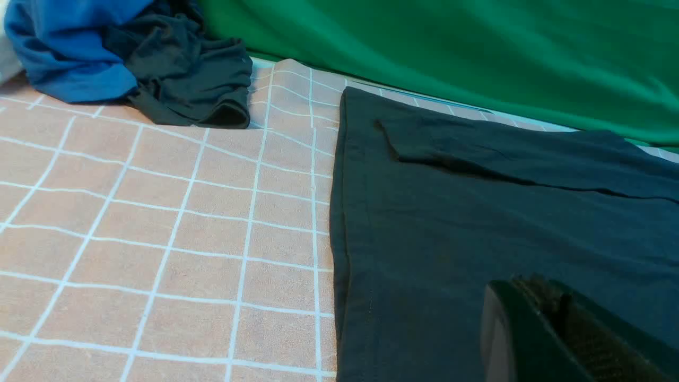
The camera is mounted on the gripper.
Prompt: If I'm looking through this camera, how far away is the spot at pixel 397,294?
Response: 32.4 cm.

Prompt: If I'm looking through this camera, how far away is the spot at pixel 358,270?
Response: 33.3 cm.

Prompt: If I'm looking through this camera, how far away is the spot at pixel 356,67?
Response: 63.0 cm.

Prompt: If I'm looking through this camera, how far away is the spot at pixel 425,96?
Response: 65.1 cm.

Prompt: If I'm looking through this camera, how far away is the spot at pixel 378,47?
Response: 62.8 cm.

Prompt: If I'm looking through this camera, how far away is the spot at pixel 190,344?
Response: 25.6 cm.

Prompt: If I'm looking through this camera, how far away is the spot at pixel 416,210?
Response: 41.4 cm.

